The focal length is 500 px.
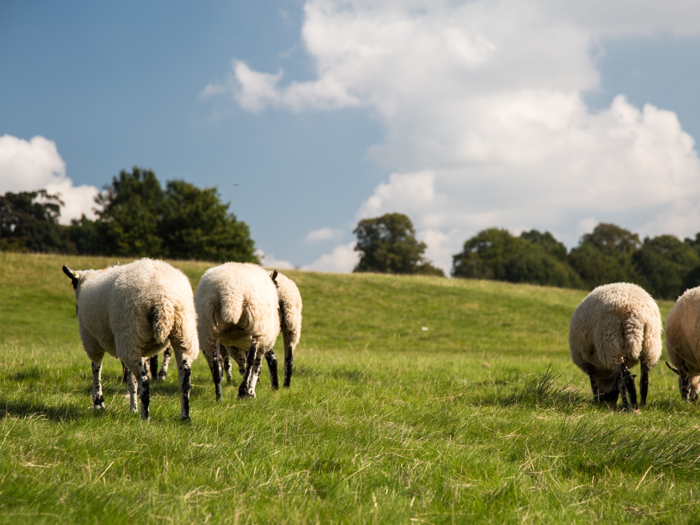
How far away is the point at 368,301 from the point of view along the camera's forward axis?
35.4 metres

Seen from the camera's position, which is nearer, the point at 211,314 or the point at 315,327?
the point at 211,314

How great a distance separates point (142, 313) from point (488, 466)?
171 inches

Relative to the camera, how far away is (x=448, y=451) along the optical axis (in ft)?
15.2

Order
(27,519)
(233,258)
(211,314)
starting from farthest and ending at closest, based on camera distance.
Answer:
(233,258)
(211,314)
(27,519)

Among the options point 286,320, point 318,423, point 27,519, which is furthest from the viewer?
point 286,320

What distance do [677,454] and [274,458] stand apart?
12.3ft

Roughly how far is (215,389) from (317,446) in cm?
352

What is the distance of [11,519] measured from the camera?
2.96m

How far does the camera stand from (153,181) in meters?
77.5

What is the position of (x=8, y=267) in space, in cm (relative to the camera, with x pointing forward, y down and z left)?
(3276, 32, 2206)

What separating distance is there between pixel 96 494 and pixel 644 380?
880 cm

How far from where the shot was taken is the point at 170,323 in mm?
6212

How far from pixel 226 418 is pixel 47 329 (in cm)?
2133

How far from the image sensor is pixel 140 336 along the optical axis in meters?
6.21

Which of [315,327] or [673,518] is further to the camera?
[315,327]

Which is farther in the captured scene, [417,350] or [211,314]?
[417,350]

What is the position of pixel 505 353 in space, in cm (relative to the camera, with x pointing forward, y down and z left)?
(2206, 407, -693)

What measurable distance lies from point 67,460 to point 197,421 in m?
1.71

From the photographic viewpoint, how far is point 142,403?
6.04 meters

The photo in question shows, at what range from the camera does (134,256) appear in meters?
56.4

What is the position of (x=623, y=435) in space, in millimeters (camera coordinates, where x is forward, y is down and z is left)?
(5208, 1830, -2894)

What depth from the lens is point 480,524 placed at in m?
3.28
